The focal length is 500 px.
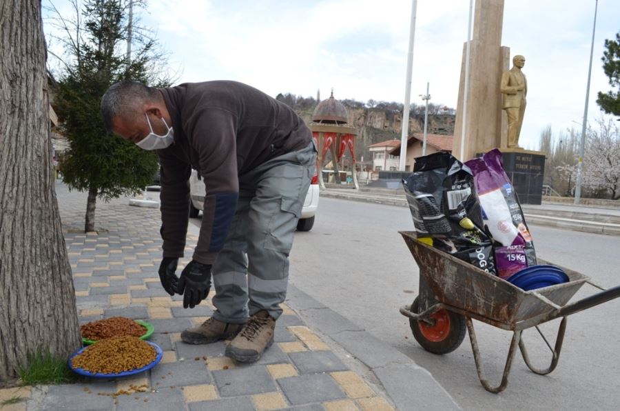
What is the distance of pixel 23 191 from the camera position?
2.15m

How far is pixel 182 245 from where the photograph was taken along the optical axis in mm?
2836

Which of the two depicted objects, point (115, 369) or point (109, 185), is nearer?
point (115, 369)

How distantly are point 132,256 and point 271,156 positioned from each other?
3172mm

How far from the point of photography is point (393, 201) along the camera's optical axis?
1995cm

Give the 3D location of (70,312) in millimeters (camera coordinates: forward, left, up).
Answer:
(2363, 1120, -498)

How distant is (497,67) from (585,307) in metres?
21.2

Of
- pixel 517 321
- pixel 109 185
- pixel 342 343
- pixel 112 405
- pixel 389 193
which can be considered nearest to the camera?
pixel 112 405

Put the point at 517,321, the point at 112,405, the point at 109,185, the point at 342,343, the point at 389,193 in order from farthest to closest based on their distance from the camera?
the point at 389,193, the point at 109,185, the point at 342,343, the point at 517,321, the point at 112,405

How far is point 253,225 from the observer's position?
2.68 m

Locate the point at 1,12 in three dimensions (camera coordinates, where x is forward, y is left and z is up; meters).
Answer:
(2.08, 1.27, 0.79)

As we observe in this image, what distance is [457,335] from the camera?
3.07 m

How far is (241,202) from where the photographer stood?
2920 mm

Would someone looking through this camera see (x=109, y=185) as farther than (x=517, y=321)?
Yes

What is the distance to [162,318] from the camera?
3.17 meters

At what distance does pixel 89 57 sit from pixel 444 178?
6.08 m

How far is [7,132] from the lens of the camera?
2117 mm

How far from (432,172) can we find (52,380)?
211 cm

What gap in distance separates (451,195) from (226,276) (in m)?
1.34

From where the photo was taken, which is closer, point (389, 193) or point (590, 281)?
point (590, 281)

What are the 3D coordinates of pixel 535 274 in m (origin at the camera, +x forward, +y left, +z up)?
(2.61, -1.17, -0.35)

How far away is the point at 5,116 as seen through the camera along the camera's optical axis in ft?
6.93

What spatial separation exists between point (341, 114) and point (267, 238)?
37.5 m
